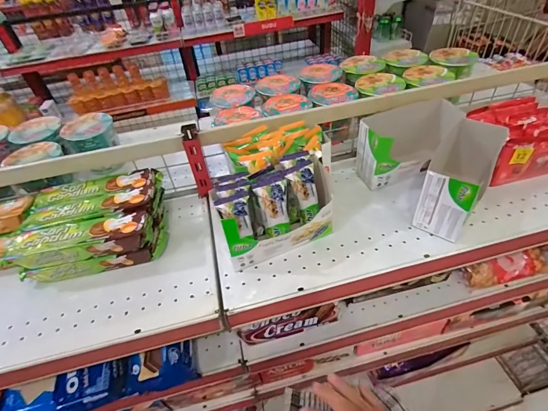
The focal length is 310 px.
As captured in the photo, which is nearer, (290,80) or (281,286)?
(281,286)

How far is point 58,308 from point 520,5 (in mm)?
1532

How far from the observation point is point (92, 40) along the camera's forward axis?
1.65 meters

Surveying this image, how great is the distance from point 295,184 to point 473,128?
1.115 ft

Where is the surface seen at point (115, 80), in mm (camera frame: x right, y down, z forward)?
(-851, -669, 1684)

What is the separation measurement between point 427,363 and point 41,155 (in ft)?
3.56

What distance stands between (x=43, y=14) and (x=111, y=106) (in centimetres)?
56.5

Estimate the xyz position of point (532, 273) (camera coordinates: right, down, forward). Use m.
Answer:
(0.545, 0.144, 0.662)

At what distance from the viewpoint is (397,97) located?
62.0cm

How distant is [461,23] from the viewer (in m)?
1.02

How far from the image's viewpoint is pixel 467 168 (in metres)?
0.60

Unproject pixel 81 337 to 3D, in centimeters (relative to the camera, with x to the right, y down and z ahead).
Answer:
(-28.0, 19.2, 45.6)

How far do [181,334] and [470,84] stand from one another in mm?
711

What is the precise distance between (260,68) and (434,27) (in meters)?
0.93

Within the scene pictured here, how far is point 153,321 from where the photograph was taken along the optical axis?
46.5cm

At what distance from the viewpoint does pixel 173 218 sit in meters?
0.62

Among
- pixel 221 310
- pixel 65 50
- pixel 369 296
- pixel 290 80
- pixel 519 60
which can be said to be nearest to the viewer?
pixel 221 310

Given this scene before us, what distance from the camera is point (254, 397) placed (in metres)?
0.75

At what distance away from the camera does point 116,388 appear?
0.55m

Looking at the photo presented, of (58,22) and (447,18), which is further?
(58,22)

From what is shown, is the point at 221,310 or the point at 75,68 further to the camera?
the point at 75,68

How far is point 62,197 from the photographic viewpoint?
1.895ft

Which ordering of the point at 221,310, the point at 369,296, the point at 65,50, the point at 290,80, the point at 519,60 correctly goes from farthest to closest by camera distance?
the point at 65,50 > the point at 519,60 > the point at 290,80 > the point at 369,296 > the point at 221,310
